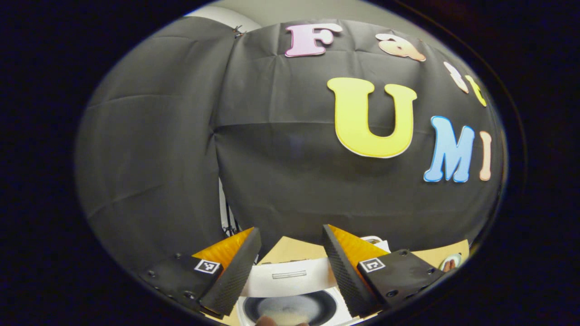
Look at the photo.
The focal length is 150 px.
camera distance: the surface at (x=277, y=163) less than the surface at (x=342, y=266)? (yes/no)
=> no
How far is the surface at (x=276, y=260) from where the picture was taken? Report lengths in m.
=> approximately 0.484 m
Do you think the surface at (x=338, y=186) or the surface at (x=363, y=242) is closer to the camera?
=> the surface at (x=363, y=242)
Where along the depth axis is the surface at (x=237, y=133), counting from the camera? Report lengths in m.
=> approximately 0.600 m
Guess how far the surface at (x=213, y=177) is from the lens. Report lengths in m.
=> approximately 0.634 m
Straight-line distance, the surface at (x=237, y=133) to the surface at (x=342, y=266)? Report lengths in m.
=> approximately 0.641 m
